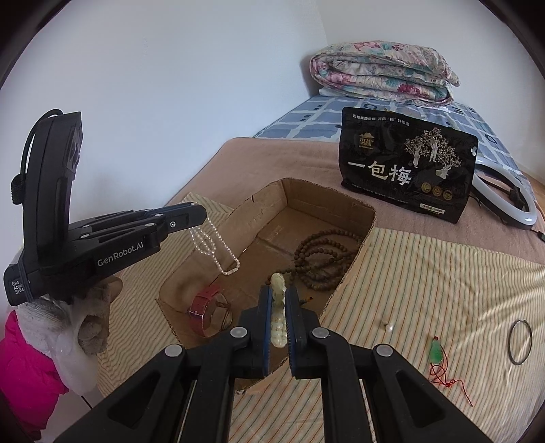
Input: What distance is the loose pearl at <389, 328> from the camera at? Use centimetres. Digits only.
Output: 19.6
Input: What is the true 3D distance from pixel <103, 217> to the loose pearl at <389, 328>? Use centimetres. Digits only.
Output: 31.1
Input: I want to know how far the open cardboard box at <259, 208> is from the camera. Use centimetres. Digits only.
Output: 32.3
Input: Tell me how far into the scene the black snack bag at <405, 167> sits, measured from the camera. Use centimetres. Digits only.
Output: 27.4
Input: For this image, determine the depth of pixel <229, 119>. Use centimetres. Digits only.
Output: 58.5
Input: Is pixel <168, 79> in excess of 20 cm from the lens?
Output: yep
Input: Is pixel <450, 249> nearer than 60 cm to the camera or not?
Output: yep
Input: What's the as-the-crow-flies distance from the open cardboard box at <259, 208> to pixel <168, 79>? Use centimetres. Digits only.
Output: 42.8
